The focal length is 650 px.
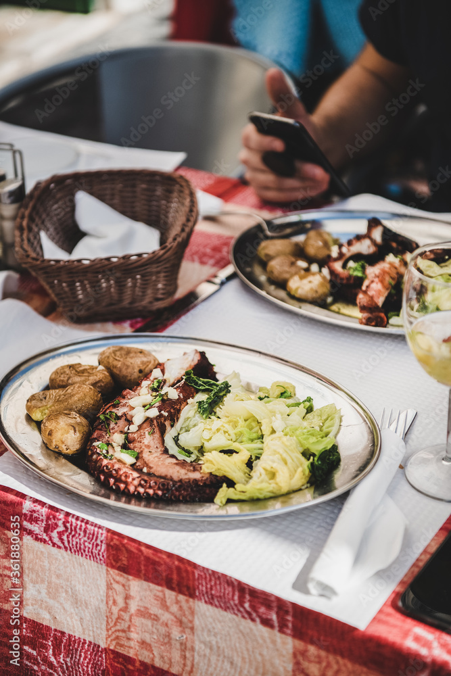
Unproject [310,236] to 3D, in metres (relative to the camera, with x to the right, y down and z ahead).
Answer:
(0.18, -0.21, 1.38)

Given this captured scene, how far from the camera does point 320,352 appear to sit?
3.68 ft

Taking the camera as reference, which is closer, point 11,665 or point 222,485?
point 222,485

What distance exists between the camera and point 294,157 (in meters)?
1.66

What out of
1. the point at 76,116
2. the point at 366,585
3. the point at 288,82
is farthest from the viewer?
the point at 76,116

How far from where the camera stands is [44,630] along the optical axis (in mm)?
842

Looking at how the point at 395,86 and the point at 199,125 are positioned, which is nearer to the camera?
the point at 395,86

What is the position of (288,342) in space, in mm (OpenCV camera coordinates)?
(112, 8, 1152)

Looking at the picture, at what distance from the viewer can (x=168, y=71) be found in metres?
2.57

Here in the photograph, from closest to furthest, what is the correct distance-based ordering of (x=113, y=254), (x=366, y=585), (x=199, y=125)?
(x=366, y=585), (x=113, y=254), (x=199, y=125)

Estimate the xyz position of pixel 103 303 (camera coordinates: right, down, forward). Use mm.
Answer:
(-223, -64, 1188)

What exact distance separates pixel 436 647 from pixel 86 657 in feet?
1.46

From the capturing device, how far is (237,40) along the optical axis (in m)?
4.17

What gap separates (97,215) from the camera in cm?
141

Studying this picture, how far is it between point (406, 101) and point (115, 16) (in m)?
7.11

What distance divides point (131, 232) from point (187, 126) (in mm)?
1384

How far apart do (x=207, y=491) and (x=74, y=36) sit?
7620 millimetres

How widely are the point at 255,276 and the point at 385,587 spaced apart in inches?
30.0

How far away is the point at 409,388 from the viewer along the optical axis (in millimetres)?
1026

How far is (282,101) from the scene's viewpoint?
177cm

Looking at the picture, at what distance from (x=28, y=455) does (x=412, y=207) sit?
126cm

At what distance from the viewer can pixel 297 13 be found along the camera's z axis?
3268mm

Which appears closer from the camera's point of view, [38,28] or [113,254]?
[113,254]
